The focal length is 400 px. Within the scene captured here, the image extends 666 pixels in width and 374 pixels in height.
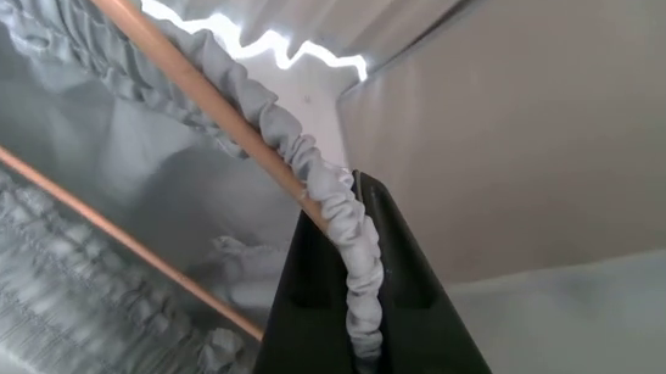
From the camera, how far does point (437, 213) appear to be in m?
1.308

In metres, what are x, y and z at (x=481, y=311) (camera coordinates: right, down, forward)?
(0.448, 0.376, 1.207)

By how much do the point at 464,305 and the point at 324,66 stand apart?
3.605 feet

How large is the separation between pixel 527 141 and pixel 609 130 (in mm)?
189

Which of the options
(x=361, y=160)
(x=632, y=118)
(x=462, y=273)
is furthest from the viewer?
(x=361, y=160)

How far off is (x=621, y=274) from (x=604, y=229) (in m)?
0.113

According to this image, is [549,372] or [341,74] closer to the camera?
[549,372]

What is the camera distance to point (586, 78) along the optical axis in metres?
0.980

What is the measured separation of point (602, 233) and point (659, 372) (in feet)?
1.057

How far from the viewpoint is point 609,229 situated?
0.930m

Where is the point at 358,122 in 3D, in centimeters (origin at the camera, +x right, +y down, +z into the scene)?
(10.3, -26.8, 165.0)

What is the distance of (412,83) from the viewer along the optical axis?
4.739 feet

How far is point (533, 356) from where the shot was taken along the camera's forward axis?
1.120m

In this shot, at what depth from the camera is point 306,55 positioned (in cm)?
161.1

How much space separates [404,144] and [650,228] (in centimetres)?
74.9

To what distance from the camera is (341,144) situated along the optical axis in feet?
5.391

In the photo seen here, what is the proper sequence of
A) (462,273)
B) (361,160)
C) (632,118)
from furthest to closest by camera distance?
1. (361,160)
2. (462,273)
3. (632,118)

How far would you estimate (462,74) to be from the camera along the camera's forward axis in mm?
1273

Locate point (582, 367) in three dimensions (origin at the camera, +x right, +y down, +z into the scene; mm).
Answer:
(633, 459, 1017)

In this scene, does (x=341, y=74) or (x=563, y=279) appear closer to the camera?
(x=563, y=279)

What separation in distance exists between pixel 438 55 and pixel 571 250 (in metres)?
0.742

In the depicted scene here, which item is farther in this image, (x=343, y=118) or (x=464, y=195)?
(x=343, y=118)

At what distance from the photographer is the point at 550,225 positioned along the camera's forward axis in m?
1.029
